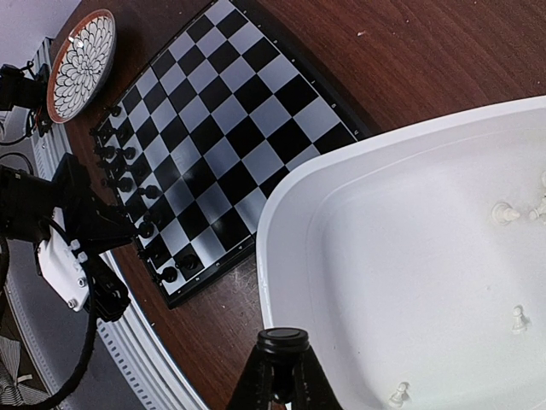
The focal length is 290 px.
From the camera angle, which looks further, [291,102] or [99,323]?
[99,323]

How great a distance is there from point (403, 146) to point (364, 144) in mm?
28

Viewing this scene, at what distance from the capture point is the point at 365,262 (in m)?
0.25

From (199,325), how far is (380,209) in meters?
0.23

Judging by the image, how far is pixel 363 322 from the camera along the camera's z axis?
9.65 inches

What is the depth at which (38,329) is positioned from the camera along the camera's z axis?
1.515ft

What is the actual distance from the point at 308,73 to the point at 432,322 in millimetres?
256

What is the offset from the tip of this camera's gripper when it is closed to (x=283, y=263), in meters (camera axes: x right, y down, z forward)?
(0.003, -0.010, 0.117)

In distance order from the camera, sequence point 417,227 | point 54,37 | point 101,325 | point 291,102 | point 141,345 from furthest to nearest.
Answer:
1. point 54,37
2. point 101,325
3. point 141,345
4. point 291,102
5. point 417,227

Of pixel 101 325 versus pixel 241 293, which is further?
pixel 101 325

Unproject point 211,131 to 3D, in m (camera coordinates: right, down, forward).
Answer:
(-0.067, -0.072, 0.284)

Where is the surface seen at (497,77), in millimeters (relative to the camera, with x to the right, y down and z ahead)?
(211, -120, 203)

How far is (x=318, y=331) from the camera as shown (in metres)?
0.23

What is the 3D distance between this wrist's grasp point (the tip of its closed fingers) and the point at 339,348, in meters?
0.18

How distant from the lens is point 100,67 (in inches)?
14.55

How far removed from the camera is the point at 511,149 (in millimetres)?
198

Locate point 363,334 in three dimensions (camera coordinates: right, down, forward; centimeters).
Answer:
(8.1, 12.3, 24.5)

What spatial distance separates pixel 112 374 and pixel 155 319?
0.588 ft

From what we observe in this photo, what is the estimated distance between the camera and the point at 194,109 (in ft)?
0.96

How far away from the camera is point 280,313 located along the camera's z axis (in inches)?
7.80

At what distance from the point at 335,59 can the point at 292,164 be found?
11.6 cm

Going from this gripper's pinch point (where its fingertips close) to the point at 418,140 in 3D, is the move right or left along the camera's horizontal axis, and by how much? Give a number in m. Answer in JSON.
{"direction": "right", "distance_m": 0.089}

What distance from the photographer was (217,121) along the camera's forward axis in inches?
11.11

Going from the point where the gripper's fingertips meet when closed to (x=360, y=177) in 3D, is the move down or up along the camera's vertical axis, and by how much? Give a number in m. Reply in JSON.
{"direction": "up", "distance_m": 0.075}

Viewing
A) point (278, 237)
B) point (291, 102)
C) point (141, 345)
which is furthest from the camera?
point (141, 345)

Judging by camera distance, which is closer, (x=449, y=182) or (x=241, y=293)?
(x=449, y=182)

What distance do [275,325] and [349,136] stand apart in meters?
0.16
